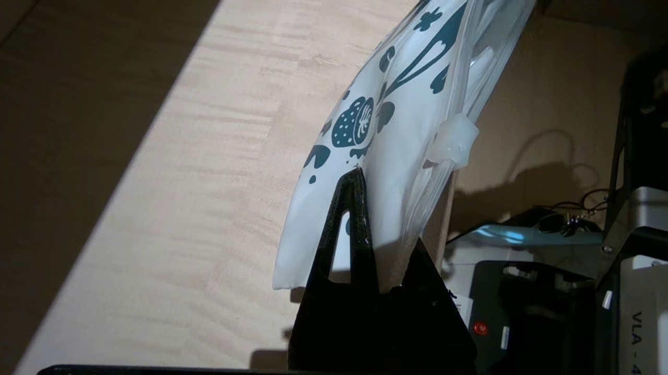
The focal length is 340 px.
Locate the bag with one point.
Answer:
(402, 109)

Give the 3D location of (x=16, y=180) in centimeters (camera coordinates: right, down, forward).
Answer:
(-21.1, -0.7, 22.4)

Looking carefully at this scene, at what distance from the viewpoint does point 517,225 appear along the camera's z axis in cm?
73.4

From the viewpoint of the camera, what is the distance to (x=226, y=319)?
0.190 m

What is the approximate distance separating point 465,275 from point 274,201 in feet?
1.900

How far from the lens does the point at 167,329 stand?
18.8 centimetres

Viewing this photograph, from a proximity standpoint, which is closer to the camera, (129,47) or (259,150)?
(259,150)

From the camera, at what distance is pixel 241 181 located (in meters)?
0.220

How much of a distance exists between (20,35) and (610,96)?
149.3 centimetres

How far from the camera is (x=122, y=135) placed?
23.4 centimetres

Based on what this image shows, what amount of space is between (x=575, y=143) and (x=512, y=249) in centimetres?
62.2

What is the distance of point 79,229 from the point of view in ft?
0.690

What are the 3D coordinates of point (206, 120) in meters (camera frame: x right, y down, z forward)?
(-0.089, -0.050, 0.238)

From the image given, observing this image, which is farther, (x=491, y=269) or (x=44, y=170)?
(x=491, y=269)

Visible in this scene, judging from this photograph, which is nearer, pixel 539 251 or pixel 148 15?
pixel 148 15

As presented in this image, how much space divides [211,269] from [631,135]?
0.530 metres

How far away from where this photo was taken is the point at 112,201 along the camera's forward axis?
21.7cm

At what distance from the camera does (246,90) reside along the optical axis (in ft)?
0.808
